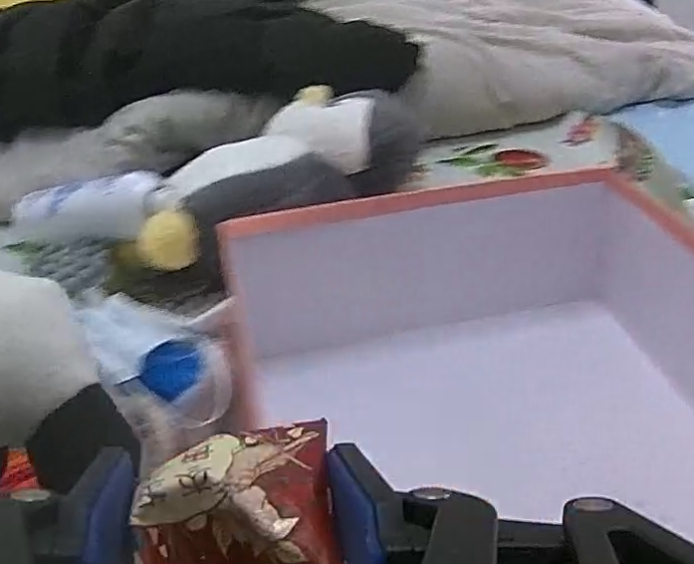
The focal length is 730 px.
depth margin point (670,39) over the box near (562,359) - 22.8 in
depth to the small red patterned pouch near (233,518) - 4.7 in
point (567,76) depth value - 37.3 in
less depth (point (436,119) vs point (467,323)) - point (467,323)
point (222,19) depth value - 31.5 in
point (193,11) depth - 31.9 in
